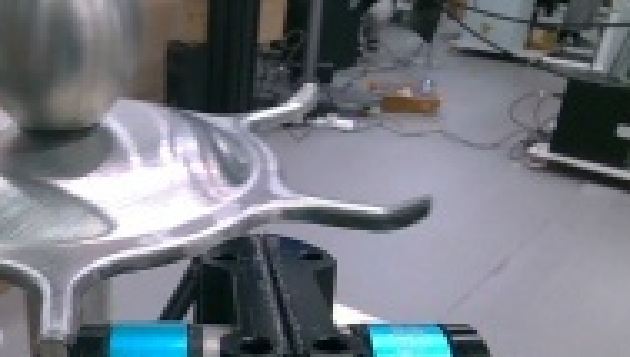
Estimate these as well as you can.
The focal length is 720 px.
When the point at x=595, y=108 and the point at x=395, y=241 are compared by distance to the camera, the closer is the point at x=395, y=241.
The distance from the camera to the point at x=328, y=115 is three hundred seventy-nine centimetres.
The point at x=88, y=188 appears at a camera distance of twelve centimetres.
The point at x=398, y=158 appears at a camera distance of three hundred thirty-nine centimetres.
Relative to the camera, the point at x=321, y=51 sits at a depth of three hundred ninety-two centimetres.
